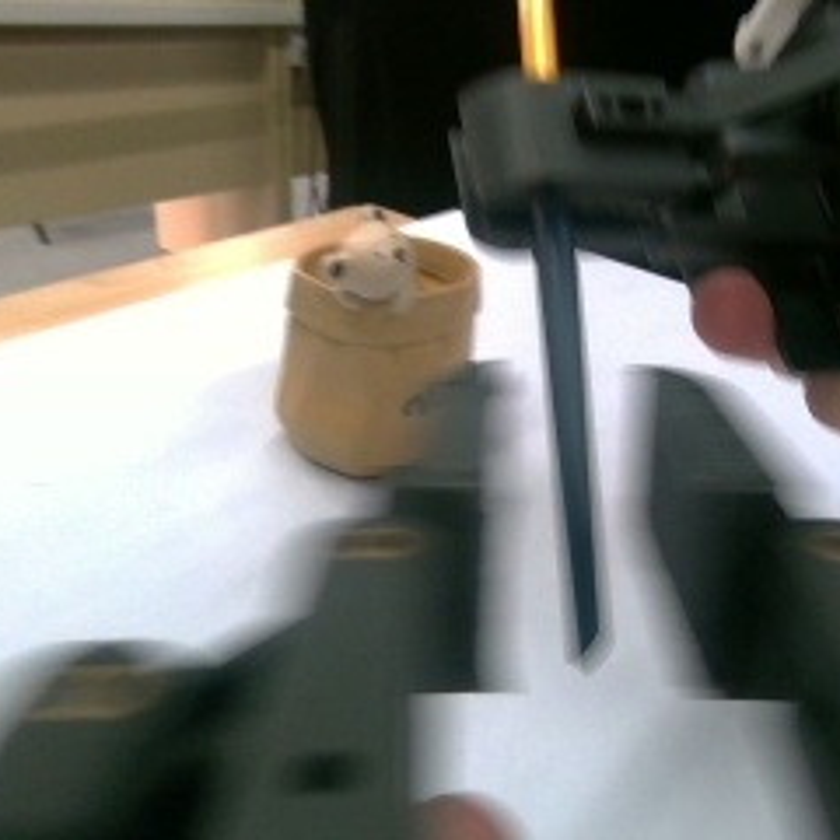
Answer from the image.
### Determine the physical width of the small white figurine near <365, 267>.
1.3 in

